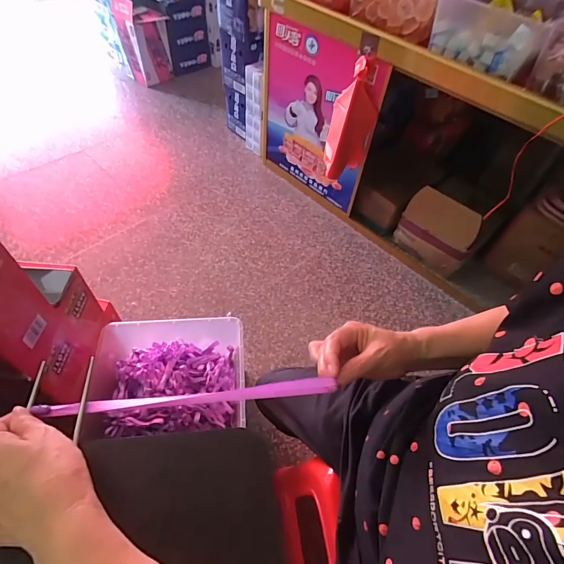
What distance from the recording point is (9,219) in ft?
5.33

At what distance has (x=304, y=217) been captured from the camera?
1.68 m

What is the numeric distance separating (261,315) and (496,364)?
1.05 m

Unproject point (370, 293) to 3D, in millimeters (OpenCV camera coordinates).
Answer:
(360, 48, 1440)

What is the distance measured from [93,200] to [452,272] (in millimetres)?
1664

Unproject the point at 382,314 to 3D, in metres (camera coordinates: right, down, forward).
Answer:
(0.395, 0.129, 1.388)

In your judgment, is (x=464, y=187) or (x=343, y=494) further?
(x=464, y=187)

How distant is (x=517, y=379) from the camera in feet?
0.84

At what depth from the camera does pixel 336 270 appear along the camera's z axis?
149.6 cm

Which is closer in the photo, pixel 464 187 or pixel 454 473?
pixel 454 473

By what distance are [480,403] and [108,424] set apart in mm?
671

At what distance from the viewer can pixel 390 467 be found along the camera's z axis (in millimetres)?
381

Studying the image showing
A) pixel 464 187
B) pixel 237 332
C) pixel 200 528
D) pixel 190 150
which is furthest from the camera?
pixel 190 150

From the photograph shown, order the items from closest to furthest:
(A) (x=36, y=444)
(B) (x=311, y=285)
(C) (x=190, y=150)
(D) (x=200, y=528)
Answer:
1. (A) (x=36, y=444)
2. (D) (x=200, y=528)
3. (B) (x=311, y=285)
4. (C) (x=190, y=150)

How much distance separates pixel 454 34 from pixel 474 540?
1.27 m

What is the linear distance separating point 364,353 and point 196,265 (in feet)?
3.81

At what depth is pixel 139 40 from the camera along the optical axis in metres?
2.31

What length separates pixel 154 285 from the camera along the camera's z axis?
1364 mm

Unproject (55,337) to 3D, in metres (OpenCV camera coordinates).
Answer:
(-0.383, 0.093, 0.599)

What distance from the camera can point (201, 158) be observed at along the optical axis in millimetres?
1955

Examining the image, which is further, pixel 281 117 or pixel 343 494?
pixel 281 117

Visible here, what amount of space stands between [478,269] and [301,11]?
4.192 ft

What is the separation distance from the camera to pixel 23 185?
5.548 feet
